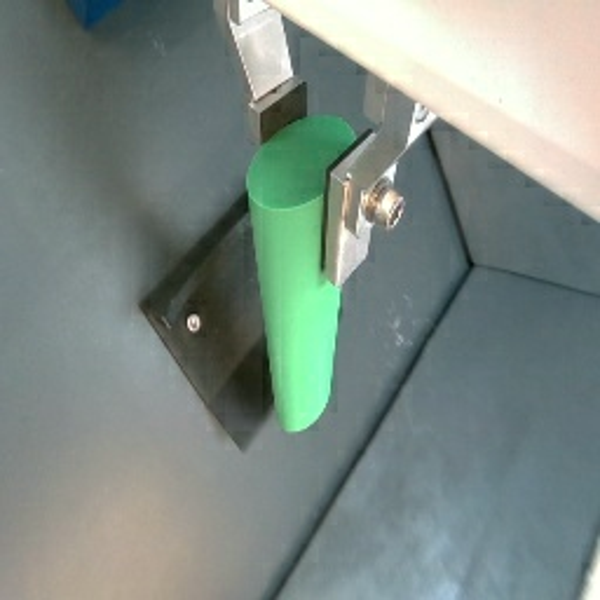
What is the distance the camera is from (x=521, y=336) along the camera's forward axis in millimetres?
424

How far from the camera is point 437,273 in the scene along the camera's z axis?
1.427ft

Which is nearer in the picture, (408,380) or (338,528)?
(338,528)

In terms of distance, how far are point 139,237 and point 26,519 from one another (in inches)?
6.04

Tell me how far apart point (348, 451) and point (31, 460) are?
0.27 meters

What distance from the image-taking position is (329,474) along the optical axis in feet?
1.19

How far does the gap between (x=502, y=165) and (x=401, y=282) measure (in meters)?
0.15

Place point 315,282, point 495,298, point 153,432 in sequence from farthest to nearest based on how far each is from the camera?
1. point 495,298
2. point 153,432
3. point 315,282

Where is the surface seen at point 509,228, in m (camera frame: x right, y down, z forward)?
(0.259, -0.064, 0.434)

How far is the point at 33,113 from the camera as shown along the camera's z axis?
0.735 ft

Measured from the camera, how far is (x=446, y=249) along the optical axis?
17.43 inches

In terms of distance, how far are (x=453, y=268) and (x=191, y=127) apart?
33.5cm

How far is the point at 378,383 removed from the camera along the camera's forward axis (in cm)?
39.3

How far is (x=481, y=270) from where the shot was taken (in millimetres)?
459

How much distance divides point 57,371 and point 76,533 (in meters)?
0.09

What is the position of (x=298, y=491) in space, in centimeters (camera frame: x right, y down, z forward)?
(0.5, 13.5, 34.3)

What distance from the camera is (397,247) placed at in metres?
0.40

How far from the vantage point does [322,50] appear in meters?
0.34

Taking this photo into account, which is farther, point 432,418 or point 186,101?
point 432,418

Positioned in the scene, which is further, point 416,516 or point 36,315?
point 416,516

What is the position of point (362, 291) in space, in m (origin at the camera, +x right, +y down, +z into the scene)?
(0.070, -0.006, 0.373)

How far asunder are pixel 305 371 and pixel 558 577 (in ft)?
1.07

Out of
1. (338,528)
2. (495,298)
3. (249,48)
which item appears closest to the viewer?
(249,48)
